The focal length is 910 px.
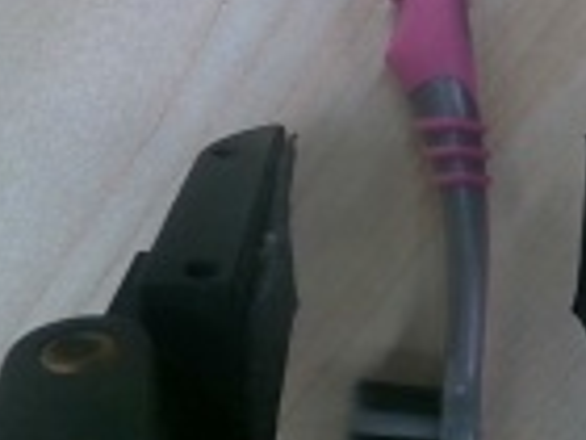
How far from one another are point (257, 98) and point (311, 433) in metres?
0.05

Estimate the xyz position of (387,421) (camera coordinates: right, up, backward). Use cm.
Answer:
(1.3, -2.6, -12.0)

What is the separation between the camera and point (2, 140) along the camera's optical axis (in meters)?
0.12

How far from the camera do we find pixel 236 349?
0.07m

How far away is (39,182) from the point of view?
12.5 cm

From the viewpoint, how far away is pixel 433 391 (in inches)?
4.87

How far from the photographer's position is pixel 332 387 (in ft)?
0.42

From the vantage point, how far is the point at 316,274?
12.6 cm

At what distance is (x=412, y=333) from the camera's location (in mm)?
127

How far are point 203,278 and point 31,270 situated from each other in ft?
0.20

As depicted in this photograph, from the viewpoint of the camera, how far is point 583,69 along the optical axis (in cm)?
12.2

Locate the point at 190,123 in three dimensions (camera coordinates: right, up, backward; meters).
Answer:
(-0.014, 0.013, -0.124)

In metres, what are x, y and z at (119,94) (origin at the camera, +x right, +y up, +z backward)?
(-0.023, 0.017, -0.123)

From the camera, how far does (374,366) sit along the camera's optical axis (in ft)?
0.42
